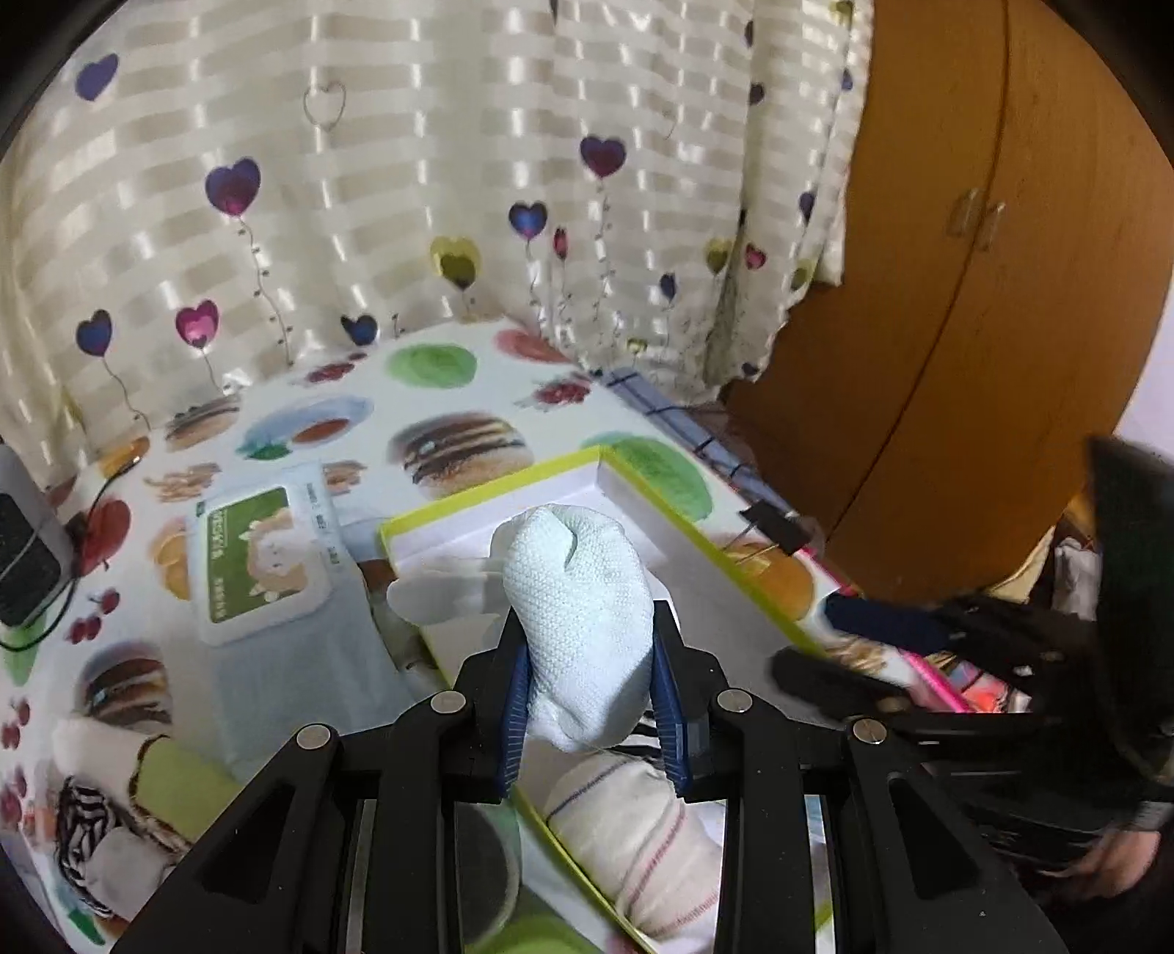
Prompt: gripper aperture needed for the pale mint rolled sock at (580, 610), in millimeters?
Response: ~30 millimeters

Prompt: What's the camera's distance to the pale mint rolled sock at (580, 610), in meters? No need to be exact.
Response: ~0.10 meters

